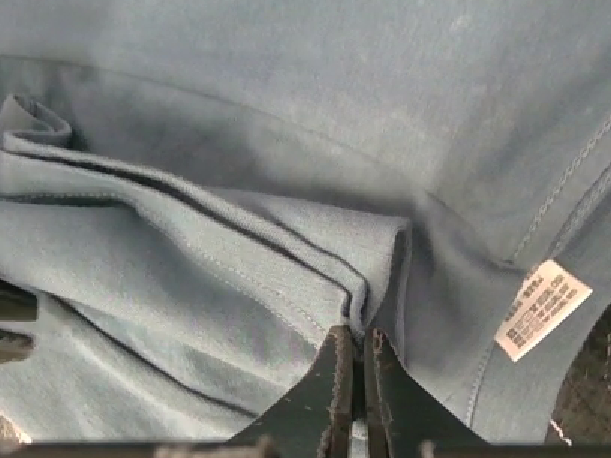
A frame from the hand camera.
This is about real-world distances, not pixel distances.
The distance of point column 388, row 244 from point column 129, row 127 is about 8.9 centimetres.
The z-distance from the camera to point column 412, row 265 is 14.9 centimetres.
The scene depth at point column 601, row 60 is 12.6 centimetres.
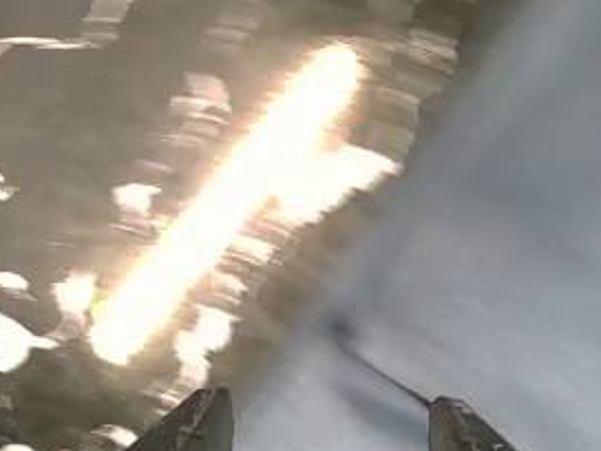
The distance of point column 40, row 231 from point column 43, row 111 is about 3.3 centimetres.
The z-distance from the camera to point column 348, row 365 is 23.2 centimetres.
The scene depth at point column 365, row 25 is 21.4 centimetres.
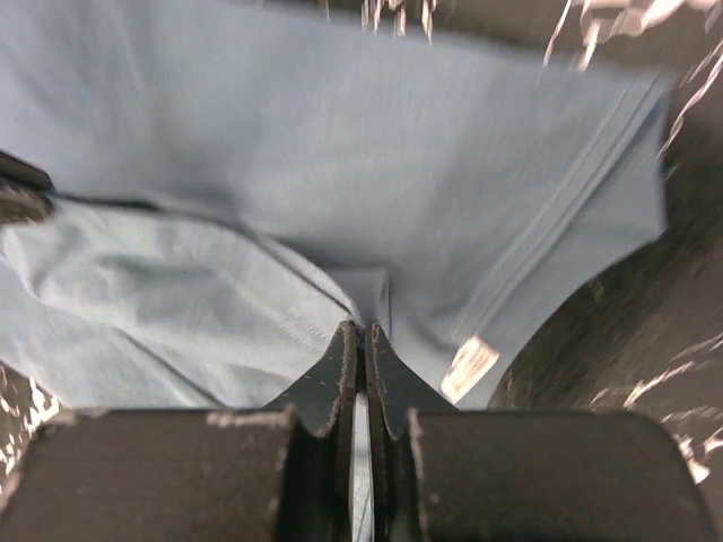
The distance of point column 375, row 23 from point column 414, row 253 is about 9.6 centimetres.
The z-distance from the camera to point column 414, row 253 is 19.1 centimetres.
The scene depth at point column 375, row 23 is 18.0 centimetres.
